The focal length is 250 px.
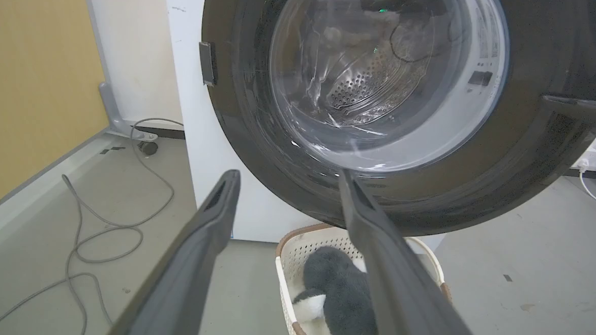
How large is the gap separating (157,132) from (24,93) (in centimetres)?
46.2

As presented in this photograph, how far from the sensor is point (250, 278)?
597 mm

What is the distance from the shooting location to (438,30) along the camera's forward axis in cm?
38.6

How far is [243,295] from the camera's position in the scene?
0.563m

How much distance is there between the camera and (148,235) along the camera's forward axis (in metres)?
0.668

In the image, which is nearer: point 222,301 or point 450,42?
point 450,42

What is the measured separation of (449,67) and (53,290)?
3.008 ft

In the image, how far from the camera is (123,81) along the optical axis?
3.095 ft

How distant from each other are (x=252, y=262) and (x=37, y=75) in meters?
0.812

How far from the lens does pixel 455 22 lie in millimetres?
366

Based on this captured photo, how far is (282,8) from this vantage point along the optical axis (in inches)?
13.87

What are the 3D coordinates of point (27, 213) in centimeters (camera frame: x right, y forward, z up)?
(-79.1, 67.8, -13.6)

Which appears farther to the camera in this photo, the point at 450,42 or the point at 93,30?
the point at 93,30

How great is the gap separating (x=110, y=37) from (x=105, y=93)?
0.675ft

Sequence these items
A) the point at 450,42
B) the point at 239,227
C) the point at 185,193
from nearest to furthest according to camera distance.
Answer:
the point at 450,42, the point at 239,227, the point at 185,193

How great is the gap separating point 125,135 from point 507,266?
4.579 ft

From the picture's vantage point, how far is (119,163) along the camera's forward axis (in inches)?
35.99

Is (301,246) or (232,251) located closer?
(301,246)

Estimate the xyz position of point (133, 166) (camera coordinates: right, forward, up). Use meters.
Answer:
(-0.613, 0.911, 0.003)

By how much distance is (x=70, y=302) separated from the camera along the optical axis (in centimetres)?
50.8

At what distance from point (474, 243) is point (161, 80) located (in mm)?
1225

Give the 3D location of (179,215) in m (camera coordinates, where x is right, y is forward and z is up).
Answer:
(-0.354, 0.736, -0.143)

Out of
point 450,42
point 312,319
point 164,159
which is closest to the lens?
point 450,42
